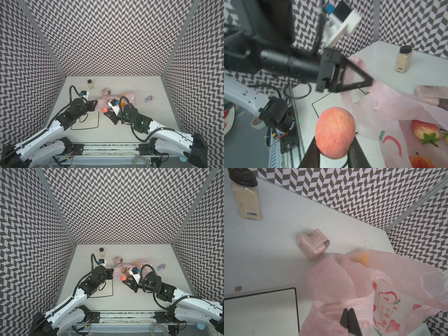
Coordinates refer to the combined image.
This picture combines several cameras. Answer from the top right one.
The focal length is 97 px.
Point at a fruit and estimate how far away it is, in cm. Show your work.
Position in the image: (335, 132)
Endpoints: (315, 126), (353, 139)
Size in pixels = √((353 - 315)² + (139 - 126)²) = 40 px
Physical size ≈ 3.0 cm
Depth = focal length × physical size / size in pixels = 97 × 3.0 / 40 = 7.3 cm
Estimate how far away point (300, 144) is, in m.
0.358
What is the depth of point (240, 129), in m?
0.493
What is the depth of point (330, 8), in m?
0.172
